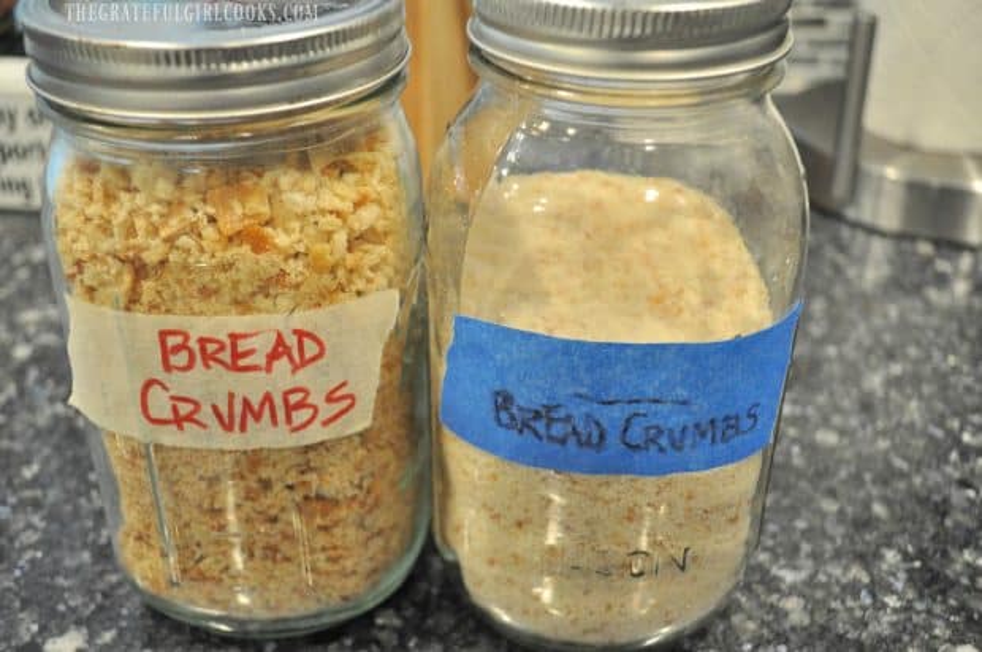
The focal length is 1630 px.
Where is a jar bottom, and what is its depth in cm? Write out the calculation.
Location: (292, 621)
Edges: (152, 608), (406, 576)
Size in pixels = √((406 − 152)² + (608 − 576)²) = 256 px
Actual size ≈ 7.4 cm
Depth = focal length × actual size ÷ size in pixels = 1630 × 7.4 ÷ 256 = 47.1 cm
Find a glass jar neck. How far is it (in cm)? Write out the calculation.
Location: (232, 128)
Edges: (64, 132), (396, 103)
Size in pixels = √((396 − 64)² + (132 − 103)²) = 333 px
Actual size ≈ 8.5 cm
Depth = focal length × actual size ÷ size in pixels = 1630 × 8.5 ÷ 333 = 41.6 cm
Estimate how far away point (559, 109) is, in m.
0.429
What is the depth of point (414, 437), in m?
0.484
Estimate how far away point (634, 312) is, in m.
0.425
